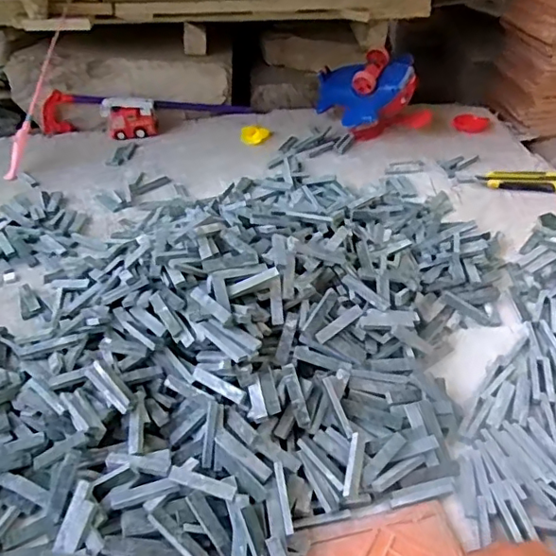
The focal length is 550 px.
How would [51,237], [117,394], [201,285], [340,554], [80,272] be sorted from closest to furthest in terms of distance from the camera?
[340,554] < [117,394] < [201,285] < [80,272] < [51,237]

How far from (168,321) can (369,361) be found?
0.730ft

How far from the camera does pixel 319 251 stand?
2.071 feet

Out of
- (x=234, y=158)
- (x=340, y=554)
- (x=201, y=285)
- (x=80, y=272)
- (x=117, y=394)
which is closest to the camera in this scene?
(x=340, y=554)

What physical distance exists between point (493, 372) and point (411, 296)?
12.3 centimetres

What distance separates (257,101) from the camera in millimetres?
1128

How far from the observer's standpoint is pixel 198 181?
0.94m

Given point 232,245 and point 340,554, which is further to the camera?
point 232,245

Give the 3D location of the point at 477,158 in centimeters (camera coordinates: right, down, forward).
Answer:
(34.6, -20.8, 95.7)

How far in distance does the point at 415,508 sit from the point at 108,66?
0.89 meters

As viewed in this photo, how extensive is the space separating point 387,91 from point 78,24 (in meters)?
0.54

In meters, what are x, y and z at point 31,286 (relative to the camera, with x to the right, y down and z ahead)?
(-0.326, 0.011, 0.730)

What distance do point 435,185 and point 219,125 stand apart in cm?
43.1

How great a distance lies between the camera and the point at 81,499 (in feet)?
1.61

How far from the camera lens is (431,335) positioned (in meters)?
0.65

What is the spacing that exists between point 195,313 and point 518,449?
351 mm

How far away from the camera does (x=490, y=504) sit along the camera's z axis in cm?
50.6

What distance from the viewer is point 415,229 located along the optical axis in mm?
806

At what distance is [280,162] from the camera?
37.80 inches

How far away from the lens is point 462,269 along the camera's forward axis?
0.70 meters

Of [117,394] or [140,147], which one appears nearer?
[117,394]

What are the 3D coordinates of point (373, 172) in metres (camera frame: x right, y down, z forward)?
(0.163, -0.179, 0.936)

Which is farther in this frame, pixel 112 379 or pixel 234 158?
pixel 234 158
